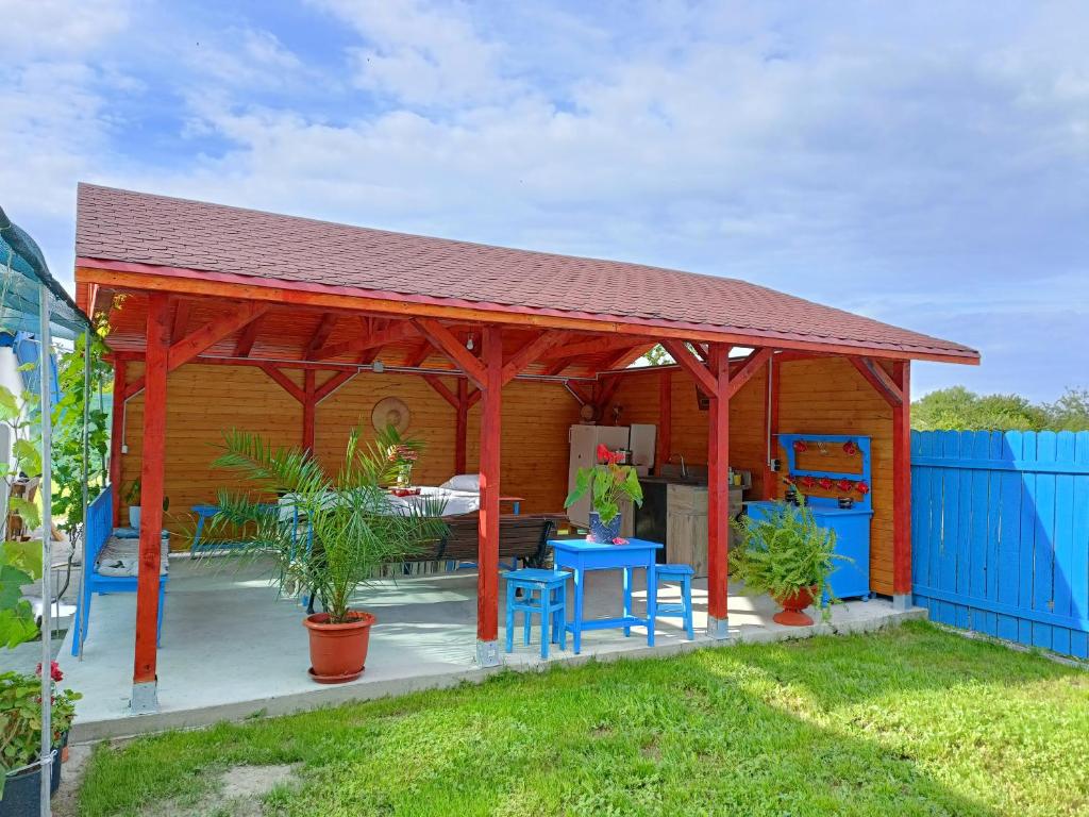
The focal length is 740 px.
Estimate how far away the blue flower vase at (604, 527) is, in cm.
521.5
